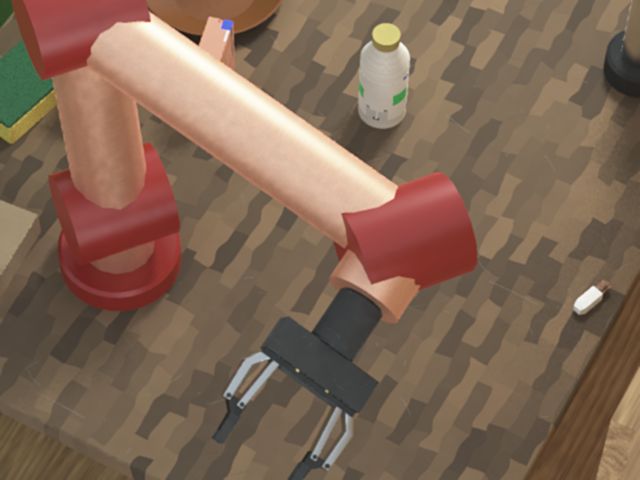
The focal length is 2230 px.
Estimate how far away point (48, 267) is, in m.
2.396
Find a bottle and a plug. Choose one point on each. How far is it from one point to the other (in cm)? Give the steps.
Bottle: at (383, 78), depth ≈ 242.5 cm
Plug: at (591, 297), depth ≈ 236.8 cm
Offset across the image ≈ 32.3 cm
Depth offset = 242.5 − 236.8 = 5.7 cm
Total distance = √(offset across the image² + depth offset²) = √(32.3² + 5.7²) = 32.8 cm
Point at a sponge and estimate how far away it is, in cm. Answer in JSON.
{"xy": [22, 94], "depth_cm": 247.6}
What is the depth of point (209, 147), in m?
2.086
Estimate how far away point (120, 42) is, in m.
2.067
